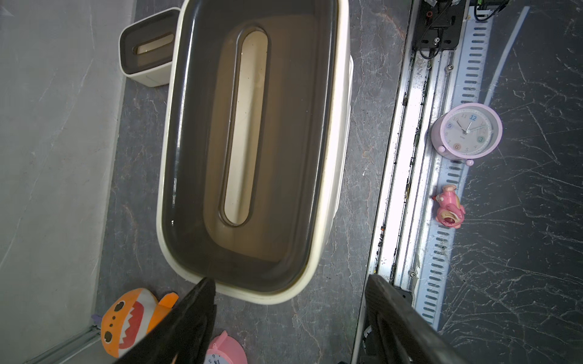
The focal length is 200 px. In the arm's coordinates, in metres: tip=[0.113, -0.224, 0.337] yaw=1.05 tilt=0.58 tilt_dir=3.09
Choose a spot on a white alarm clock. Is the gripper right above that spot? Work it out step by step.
White alarm clock: at (466, 132)
Going straight down, the gripper lands at: (301, 269)
Gap right in the picture ≈ 0.209 m
Gap up in the picture ≈ 0.124 m
Picture right, in the arm's axes = (cos(yaw), sin(yaw)) = (cos(1.05), sin(1.05)) = (0.498, 0.867)
Picture up, in the arm's axes = (-sin(yaw), cos(yaw)) = (-0.867, 0.498)
Move = gap right * picture right + gap up * picture up = 0.209 * (0.498, 0.867) + 0.124 * (-0.867, 0.498) = (-0.003, 0.243) m
Target = tip + move = (0.113, -0.224) + (-0.003, 0.243) = (0.110, 0.019) m
Distance to move = sqrt((-0.003)^2 + 0.243^2) = 0.243 m
Lined up (within 0.02 m)? 0.243 >= 0.02, so no
